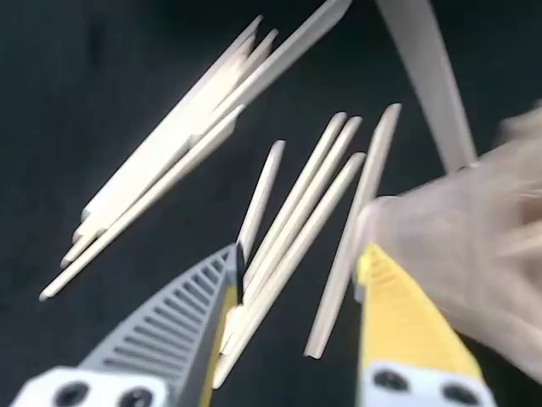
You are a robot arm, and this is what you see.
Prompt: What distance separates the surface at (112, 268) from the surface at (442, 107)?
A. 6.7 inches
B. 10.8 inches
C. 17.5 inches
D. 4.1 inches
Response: B. 10.8 inches

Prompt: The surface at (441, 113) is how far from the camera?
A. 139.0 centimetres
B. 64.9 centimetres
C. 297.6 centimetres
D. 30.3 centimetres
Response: D. 30.3 centimetres

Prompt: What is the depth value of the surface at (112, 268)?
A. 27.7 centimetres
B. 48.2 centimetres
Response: A. 27.7 centimetres

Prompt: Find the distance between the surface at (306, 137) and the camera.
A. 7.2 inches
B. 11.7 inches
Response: B. 11.7 inches

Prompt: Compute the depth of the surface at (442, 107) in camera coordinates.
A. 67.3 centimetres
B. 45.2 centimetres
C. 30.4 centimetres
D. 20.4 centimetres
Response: C. 30.4 centimetres

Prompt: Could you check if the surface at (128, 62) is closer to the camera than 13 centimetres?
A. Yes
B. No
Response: B. No

